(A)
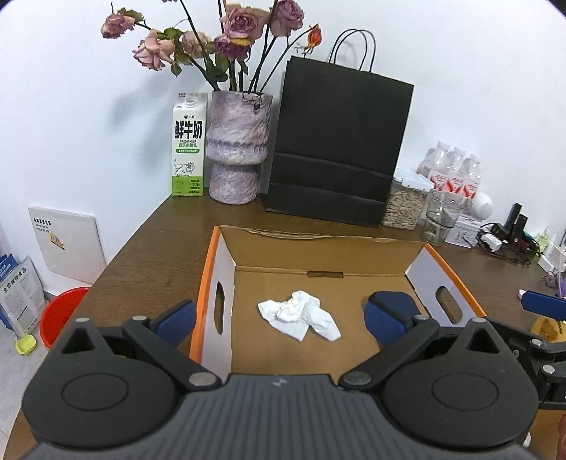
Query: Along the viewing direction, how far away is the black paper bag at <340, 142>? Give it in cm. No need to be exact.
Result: The camera is 49 cm from the black paper bag at <340, 142>.
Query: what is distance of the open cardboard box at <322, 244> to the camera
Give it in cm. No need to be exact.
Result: Maybe 37 cm.
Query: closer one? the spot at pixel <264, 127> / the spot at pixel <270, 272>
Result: Should be the spot at pixel <270, 272>.
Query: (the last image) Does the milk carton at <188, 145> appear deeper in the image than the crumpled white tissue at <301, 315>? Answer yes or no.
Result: Yes.
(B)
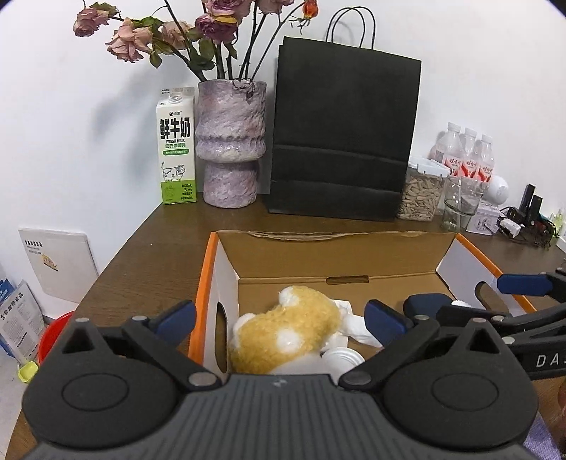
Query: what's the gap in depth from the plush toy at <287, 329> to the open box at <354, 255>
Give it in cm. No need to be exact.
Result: Looks like 13 cm.
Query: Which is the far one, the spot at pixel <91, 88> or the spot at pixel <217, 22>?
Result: The spot at pixel <91, 88>, I'd say.
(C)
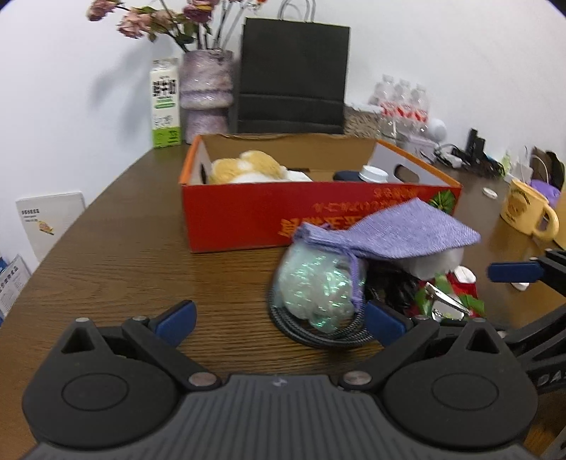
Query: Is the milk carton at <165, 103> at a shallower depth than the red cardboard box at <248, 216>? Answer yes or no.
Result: No.
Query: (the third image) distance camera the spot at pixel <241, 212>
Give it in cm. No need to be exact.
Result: It's 23 cm away.
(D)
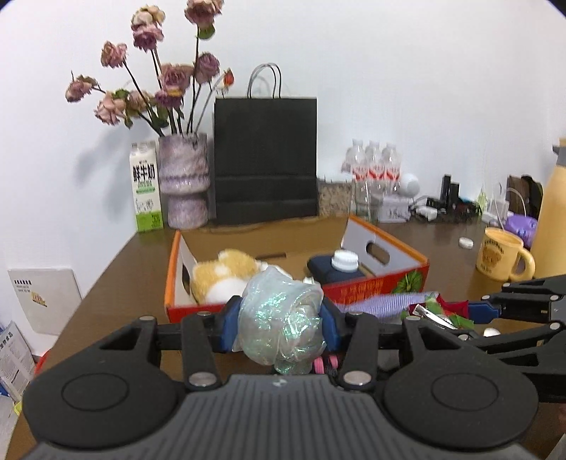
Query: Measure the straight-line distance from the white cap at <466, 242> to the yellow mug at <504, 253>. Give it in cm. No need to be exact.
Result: About 19 cm apart.
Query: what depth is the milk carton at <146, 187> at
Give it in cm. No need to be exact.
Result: Estimated at 61 cm.
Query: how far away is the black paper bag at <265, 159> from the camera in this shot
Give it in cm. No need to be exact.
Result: It's 62 cm away.
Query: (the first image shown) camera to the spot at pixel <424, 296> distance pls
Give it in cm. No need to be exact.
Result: 36 cm, roughly.
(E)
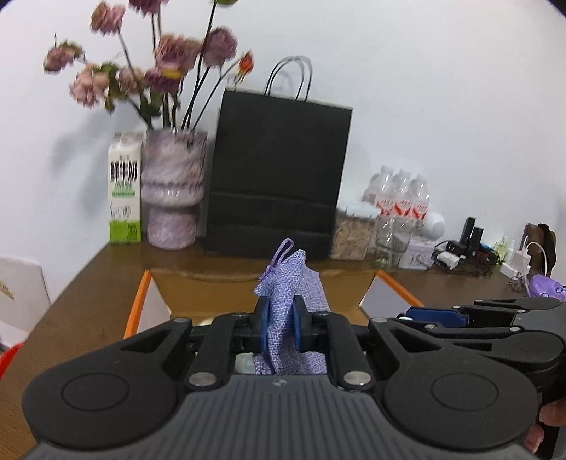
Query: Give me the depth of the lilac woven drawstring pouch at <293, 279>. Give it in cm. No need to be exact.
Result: I'd say 15 cm.
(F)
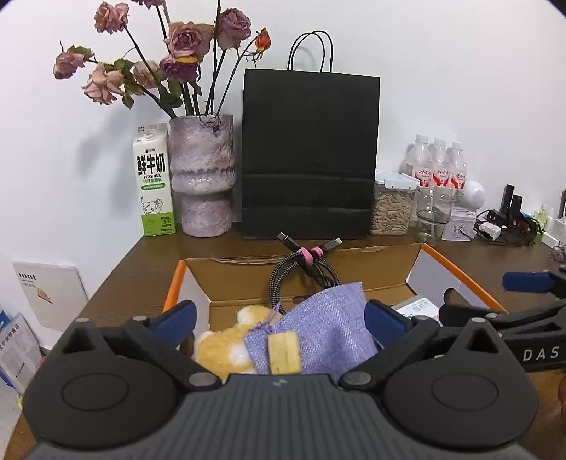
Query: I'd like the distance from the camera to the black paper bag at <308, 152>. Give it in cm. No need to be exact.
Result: About 46 cm from the camera.
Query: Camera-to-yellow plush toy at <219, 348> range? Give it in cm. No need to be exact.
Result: Close to 19 cm.
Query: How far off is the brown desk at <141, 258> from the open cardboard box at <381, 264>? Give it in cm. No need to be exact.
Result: approx 41 cm
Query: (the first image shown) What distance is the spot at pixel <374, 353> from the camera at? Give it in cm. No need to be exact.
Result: About 28 cm.
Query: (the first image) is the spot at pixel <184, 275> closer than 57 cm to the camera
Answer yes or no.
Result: Yes.
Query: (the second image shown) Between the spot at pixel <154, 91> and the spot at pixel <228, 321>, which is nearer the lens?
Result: The spot at pixel <228, 321>, I think.
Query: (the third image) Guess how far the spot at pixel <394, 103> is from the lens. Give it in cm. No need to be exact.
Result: Its depth is about 64 cm.
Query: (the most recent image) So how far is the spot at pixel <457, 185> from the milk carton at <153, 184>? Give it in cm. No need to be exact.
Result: Estimated: 71 cm.
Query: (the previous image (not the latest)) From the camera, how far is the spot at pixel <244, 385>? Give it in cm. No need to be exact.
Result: Close to 6 cm.
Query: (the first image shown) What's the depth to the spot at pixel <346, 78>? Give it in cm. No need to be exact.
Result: Depth: 43 cm.
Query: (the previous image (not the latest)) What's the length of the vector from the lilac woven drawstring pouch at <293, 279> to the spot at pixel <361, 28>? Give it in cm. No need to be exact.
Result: My estimate is 68 cm.
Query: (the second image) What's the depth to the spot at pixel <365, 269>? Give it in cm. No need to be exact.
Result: Depth: 33 cm.
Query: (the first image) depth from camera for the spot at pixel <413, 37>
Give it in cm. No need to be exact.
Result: Somewhere near 44 cm.
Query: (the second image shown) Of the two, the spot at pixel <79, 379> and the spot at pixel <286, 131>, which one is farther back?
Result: It would be the spot at pixel <286, 131>.
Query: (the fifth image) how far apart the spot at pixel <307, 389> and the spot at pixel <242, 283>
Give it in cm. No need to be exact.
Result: 28 cm or so.
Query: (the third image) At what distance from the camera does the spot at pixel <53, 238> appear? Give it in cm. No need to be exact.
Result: I'd estimate 79 cm.
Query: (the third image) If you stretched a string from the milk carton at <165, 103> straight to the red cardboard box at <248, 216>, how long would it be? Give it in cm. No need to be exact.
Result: It comes to 50 cm.
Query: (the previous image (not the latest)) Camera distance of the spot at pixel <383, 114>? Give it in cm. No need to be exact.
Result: The camera is 58 cm from the spot at pixel <383, 114>.
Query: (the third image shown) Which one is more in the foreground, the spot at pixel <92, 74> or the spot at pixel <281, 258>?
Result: The spot at pixel <281, 258> is closer to the camera.
